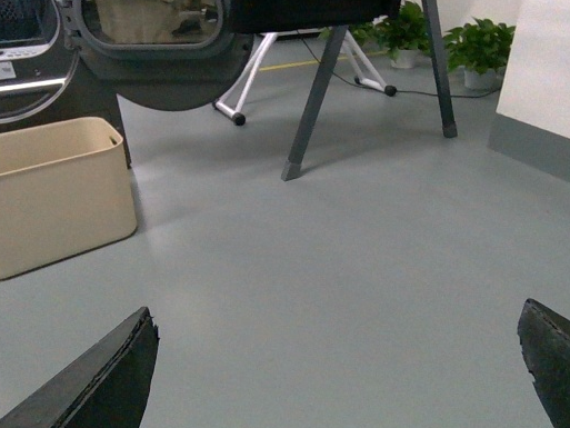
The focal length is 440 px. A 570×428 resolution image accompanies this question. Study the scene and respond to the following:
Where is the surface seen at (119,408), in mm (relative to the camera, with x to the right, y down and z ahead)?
(-31, 36, 82)

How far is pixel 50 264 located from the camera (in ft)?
3.35

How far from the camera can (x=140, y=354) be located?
0.09m

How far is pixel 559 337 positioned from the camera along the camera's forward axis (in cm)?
8.4

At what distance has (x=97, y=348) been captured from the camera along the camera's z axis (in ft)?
0.28

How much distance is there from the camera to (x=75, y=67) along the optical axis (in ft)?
3.85

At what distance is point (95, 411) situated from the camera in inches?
2.93

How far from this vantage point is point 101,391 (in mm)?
76

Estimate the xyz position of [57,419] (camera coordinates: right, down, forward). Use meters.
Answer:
(-0.035, 0.031, 0.067)

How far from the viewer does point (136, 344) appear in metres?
0.09

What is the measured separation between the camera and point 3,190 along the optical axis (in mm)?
902
